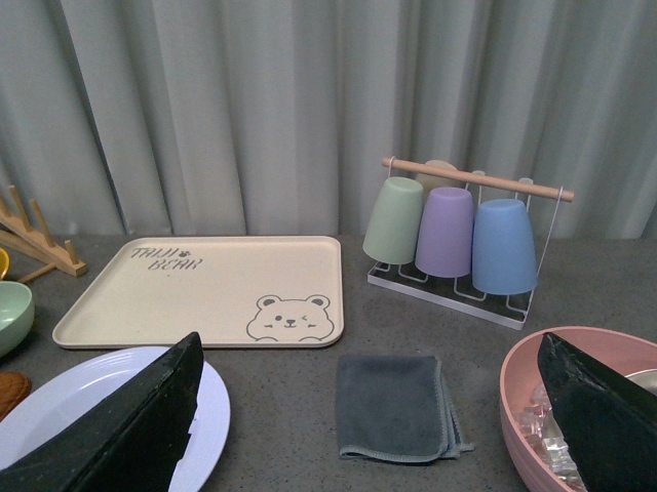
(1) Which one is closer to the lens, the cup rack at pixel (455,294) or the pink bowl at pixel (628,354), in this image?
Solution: the pink bowl
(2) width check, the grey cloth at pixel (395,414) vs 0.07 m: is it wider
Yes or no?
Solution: yes
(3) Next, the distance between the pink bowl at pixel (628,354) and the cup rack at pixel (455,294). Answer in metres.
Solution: 0.235 m
